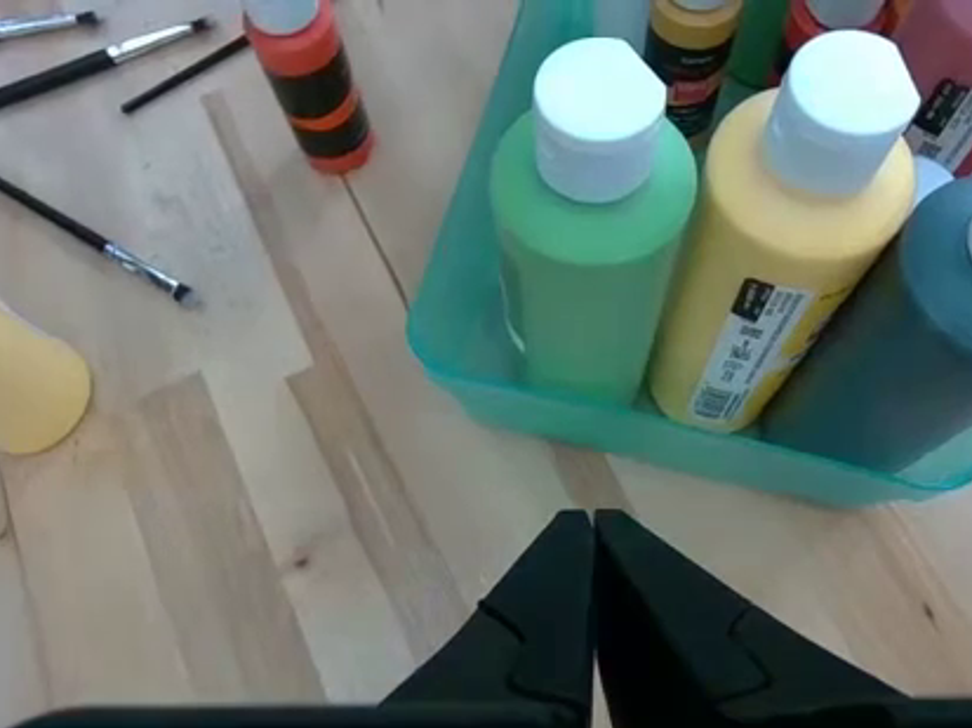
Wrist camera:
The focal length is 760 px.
From the camera's view, compared with the yellow bottle at pixel 806,203, is the green bottle at pixel 591,173 right or left?
left
Given the location of the yellow bottle at pixel 806,203, what camera-frame translation (left/right, up/down, forward/back) would bring the translucent green tray at pixel 455,331 to it? I need it in metres.
0.09 to the right, then 0.01 up, then 0.12 back
How does the green bottle at pixel 591,173 compare with the translucent green tray at pixel 455,331 in distance from the camera? Answer farther or closer.
closer
If you start at the green bottle at pixel 591,173 and move toward the translucent green tray at pixel 455,331 in the picture, do you go down or up?
down
